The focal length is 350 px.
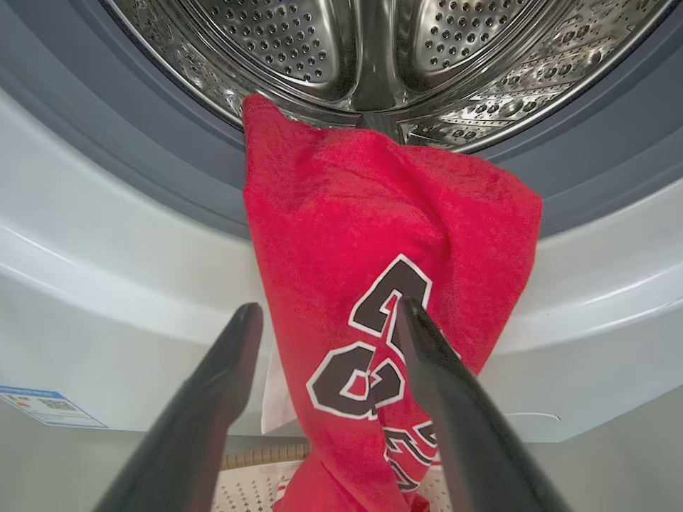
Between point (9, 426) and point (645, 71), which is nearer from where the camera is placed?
point (645, 71)

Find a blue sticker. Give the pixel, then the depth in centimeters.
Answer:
(44,406), 29.5 centimeters

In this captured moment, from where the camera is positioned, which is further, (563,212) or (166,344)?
(166,344)

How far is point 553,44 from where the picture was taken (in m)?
0.350

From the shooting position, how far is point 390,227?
14.9 centimetres

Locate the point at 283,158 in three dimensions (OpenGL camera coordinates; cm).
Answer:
(-2.9, 4.9, -17.4)

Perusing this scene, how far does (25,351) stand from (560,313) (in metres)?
0.329

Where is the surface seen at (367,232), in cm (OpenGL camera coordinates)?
(1.1, 1.0, -14.8)

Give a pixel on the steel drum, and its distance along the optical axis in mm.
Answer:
(375, 50), 379 mm

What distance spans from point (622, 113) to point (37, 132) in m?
0.240

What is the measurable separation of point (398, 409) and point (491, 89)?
0.367 m

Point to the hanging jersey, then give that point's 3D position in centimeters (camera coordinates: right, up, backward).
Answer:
[368, 213], at (1.2, 1.8, -14.8)

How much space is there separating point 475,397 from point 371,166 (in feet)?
0.427

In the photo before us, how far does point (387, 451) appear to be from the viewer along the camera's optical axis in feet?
0.645

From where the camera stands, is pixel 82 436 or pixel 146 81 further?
pixel 82 436

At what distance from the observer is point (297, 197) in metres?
0.154

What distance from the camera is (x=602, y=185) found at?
14.4cm

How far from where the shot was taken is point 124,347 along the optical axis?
20.5 centimetres

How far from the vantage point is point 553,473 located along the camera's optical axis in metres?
0.381

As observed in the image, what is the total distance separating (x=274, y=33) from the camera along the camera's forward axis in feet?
1.183
